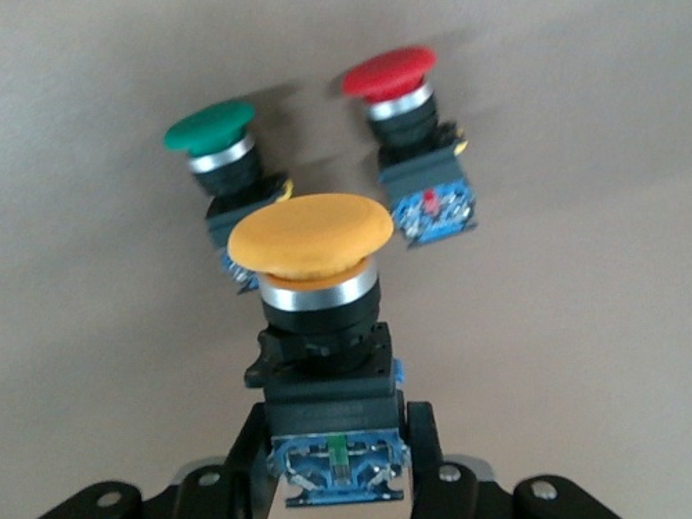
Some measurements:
(1) Imagine walking toward the camera from a point far beyond both objects along its line of sight. Which would you reach second, the yellow button at pixel (314,241) or the red button at pixel (388,74)?
Solution: the yellow button
(2) If pixel rows were numbered from the bottom of the photo upward, which of the yellow button at pixel (314,241) or the red button at pixel (388,74) would sit on a higher-numbered row?
Solution: the red button
(3) Suppose both were swapped for identical balls at the same spots. Which ball would appear tinier, the yellow button at pixel (314,241) or the red button at pixel (388,74)?
Solution: the red button
